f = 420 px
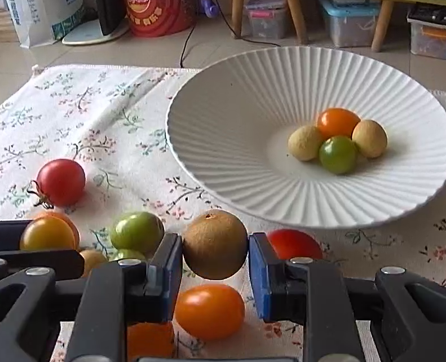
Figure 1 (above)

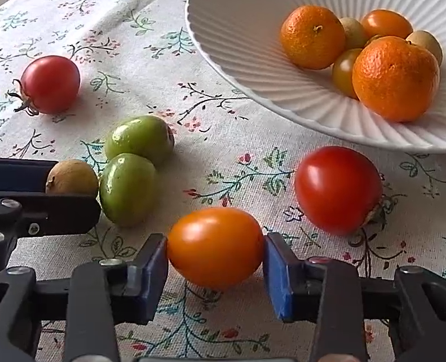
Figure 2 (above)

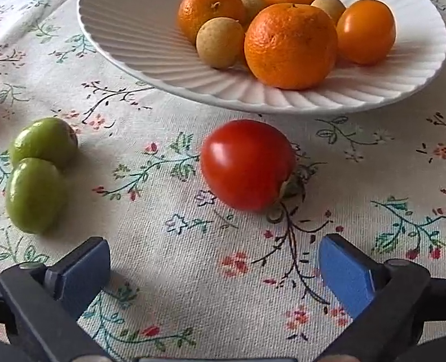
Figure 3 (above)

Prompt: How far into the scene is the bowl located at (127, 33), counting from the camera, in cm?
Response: 20.0

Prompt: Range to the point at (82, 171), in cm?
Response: 19.2

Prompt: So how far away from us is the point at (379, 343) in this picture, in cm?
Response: 6.4

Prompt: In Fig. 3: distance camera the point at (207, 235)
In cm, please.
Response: 16.5

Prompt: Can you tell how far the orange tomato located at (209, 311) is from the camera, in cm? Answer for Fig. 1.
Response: 20.2

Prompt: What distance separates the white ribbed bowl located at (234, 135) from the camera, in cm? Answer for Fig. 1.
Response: 31.1

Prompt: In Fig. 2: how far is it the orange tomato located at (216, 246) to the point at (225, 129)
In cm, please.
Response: 10.5

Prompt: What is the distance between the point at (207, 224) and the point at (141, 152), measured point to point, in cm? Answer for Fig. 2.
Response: 7.8

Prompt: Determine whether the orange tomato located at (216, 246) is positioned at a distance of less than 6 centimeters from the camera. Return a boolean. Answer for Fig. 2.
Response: false

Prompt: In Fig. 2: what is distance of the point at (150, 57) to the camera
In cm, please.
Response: 28.3

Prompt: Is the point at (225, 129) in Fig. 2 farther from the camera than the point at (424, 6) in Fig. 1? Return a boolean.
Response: false

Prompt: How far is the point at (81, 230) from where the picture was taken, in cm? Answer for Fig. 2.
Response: 16.8

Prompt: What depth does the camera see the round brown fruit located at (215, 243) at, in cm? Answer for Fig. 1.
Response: 13.4

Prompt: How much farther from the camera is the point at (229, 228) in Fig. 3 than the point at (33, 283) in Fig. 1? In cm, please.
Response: 8.6

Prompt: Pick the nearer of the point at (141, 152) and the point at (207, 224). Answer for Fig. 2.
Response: point at (207, 224)

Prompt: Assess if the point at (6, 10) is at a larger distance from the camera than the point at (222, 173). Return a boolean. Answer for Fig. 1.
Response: true

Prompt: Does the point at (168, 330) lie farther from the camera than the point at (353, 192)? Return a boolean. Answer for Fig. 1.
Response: false

